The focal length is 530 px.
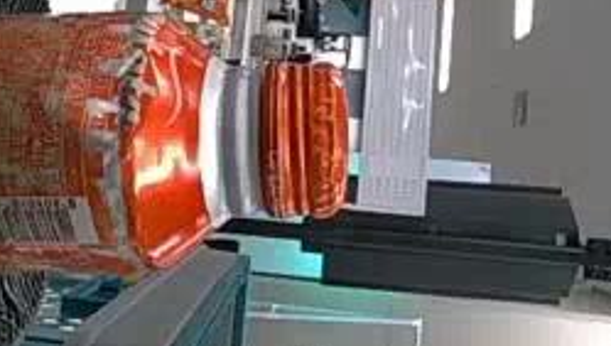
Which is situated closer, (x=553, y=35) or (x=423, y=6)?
(x=423, y=6)

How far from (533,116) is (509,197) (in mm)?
2633

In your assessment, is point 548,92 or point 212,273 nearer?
point 212,273

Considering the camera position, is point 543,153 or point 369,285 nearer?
point 369,285

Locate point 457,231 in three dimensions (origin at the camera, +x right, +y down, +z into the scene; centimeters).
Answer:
(42.0, 16.3, 155.7)

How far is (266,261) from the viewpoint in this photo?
91.44 inches

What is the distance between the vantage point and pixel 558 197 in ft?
5.497

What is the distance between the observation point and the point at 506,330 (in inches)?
89.88

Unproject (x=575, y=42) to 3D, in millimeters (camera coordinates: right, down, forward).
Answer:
(1713, -838, 3558)

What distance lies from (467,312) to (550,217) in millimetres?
801

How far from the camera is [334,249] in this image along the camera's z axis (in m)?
1.589

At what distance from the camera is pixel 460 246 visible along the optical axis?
153.7 cm

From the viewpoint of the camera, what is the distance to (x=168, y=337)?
265 mm

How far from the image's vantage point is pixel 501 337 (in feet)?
7.490

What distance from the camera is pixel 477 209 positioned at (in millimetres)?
1623

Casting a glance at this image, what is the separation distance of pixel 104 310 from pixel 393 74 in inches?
55.45

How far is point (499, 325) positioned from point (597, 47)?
6.369 ft

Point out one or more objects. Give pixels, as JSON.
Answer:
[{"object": "red bottle", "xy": [172, 148]}]
